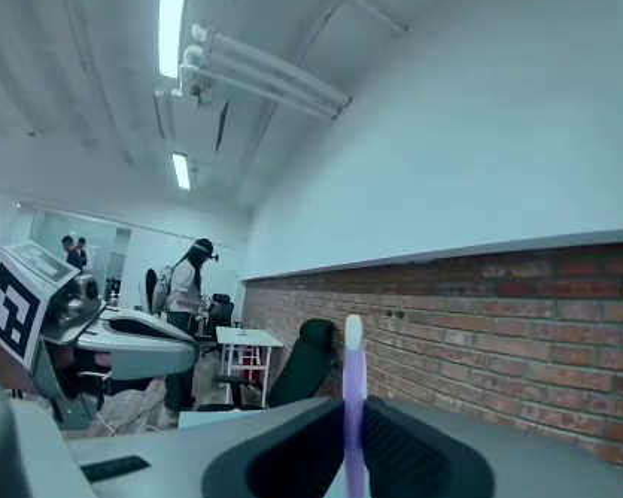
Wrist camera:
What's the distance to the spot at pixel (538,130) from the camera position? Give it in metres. 0.39
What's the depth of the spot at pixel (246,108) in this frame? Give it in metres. 2.42
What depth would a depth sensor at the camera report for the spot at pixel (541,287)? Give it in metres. 0.40
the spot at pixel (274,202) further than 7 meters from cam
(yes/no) No.
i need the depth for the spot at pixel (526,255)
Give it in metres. 0.46
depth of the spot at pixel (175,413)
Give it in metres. 1.55
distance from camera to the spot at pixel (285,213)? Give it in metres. 2.42
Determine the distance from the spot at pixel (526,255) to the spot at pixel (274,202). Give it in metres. 2.93
